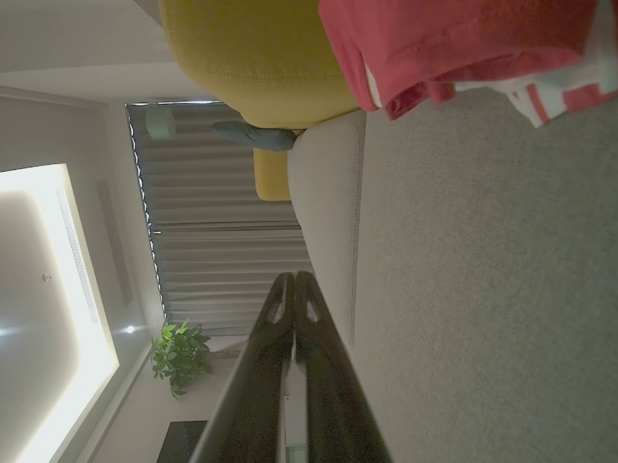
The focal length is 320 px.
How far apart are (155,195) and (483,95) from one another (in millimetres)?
4108

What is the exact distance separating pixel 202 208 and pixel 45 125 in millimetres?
1695

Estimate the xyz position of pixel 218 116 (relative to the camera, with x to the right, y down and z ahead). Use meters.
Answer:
(-1.001, -1.272, 3.558)

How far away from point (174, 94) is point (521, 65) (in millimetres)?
3375

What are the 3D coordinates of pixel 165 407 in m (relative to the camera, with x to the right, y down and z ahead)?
(-1.508, 1.853, 3.112)

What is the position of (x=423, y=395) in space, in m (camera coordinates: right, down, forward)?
(0.089, 0.128, 0.240)

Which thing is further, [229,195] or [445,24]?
[229,195]

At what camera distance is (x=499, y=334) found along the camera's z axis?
0.543ft

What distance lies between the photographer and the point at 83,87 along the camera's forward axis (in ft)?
7.535

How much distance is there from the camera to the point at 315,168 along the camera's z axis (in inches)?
40.60

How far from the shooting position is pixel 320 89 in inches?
22.12

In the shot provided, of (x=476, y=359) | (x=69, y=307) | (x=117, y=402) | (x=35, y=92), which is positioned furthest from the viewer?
(x=117, y=402)

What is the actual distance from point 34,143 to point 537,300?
3354mm

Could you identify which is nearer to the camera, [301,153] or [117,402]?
[301,153]

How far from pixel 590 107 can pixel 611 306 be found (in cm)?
7.4

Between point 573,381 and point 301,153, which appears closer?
point 573,381

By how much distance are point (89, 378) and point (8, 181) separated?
1958 mm

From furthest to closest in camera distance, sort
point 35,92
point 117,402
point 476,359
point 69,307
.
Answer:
point 117,402 > point 69,307 > point 35,92 > point 476,359

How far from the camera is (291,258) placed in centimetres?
412.8

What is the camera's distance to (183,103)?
352.7 centimetres

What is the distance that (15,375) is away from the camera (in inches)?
81.11

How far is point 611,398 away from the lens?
0.114 metres

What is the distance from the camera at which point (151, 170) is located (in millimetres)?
3695
